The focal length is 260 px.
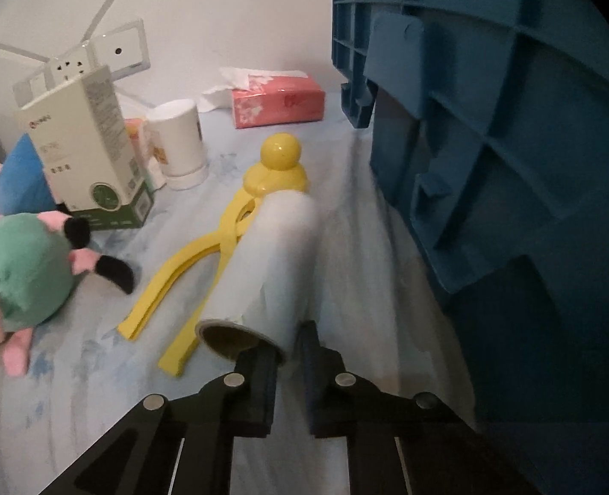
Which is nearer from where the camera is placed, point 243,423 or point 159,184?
point 243,423

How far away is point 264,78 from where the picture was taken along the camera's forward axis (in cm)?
28.7

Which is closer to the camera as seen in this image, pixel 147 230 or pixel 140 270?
pixel 140 270

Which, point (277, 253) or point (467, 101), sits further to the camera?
point (277, 253)

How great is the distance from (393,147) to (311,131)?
0.466 feet

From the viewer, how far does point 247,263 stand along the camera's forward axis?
12.5 centimetres

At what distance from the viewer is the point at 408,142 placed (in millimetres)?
163

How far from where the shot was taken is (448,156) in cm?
7.9

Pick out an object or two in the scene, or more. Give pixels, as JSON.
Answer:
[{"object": "blue container", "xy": [508, 139]}]

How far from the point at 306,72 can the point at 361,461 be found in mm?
473

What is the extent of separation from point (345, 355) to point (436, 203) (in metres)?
0.10

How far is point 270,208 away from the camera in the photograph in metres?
0.16

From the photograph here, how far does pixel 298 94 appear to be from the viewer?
0.935 ft

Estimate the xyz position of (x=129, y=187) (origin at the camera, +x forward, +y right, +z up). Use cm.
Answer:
(17.2, -13.7, 4.9)

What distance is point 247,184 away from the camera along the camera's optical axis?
0.20 meters

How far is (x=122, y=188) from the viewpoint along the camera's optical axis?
163mm

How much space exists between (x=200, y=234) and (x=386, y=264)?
14.0cm

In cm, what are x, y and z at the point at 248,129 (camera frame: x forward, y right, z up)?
(30.0, -6.7, 14.7)
